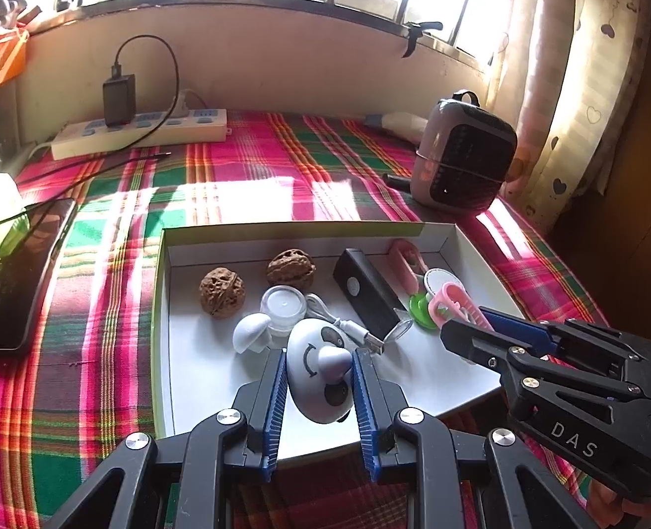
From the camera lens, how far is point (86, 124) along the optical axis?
0.304m

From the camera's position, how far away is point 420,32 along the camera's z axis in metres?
0.441

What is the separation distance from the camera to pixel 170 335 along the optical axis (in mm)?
162

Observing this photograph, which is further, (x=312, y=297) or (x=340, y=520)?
(x=312, y=297)

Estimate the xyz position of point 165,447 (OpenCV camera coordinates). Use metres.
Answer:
(-0.042, 0.048, 0.063)

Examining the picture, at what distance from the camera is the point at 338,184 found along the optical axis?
33.7 cm

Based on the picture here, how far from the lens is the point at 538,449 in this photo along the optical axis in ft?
0.501

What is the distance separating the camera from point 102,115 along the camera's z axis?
35.3 cm

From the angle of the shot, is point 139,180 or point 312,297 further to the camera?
point 139,180

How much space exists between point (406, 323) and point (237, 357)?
103mm

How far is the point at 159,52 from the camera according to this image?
0.338 m

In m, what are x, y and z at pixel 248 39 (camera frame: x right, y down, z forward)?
(-0.119, -0.361, 0.382)

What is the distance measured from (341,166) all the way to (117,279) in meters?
0.292

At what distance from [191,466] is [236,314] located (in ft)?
0.441

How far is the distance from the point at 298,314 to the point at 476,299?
16.0 cm

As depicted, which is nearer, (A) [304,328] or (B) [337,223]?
(A) [304,328]

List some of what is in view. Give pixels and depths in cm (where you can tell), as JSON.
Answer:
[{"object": "long black block", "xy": [368, 292], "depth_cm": 19.4}, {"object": "black phone", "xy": [18, 280]}, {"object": "round white panda toy", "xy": [321, 377], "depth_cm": 11.0}, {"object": "small clear jar", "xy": [283, 305]}, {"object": "white box", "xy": [159, 319]}, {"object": "white power strip", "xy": [139, 131], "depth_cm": 31.0}]

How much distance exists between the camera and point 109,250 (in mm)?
196
